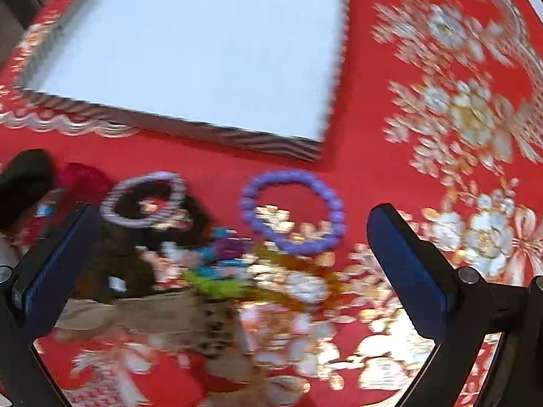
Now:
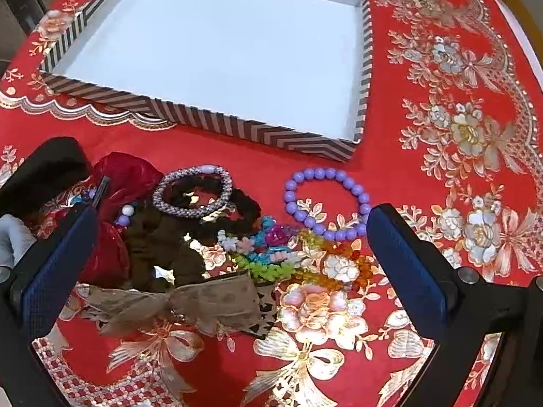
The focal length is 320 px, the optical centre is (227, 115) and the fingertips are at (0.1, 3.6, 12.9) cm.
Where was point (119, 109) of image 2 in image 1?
[86, 118]
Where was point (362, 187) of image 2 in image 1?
[334, 191]
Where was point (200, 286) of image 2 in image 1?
[149, 300]
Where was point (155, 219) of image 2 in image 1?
[107, 229]
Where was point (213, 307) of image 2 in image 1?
[163, 322]
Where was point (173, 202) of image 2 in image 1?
[123, 212]
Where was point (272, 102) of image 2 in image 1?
[235, 99]
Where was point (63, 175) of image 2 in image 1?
[32, 186]
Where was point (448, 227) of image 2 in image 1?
[444, 236]
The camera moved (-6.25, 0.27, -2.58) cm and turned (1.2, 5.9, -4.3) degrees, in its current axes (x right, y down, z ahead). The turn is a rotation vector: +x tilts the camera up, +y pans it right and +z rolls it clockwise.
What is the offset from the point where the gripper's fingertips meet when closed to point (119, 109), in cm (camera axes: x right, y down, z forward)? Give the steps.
In image 1: (86, 118)
Lens distortion: too large to triangulate
Depth by eye: about 30.9 cm
Right of the camera: about -10.9 cm
Down from the camera: about -0.6 cm
Offset = (right, down, depth) - fingertips = (-10.9, -0.6, 30.9) - (0.1, 3.6, 12.9) = (-11.0, -4.2, 18.0) cm
Between the fingers? no
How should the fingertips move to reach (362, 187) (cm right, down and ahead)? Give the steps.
In image 1: (334, 191)
Lens distortion: too large to triangulate
Depth by eye: about 23.9 cm
Right of the camera: about 10.9 cm
Down from the camera: about 5.9 cm
Offset = (right, down, depth) - fingertips = (10.9, 5.9, 23.9) - (0.1, 3.6, 12.9) = (10.8, 2.3, 11.0) cm
Between the fingers? no
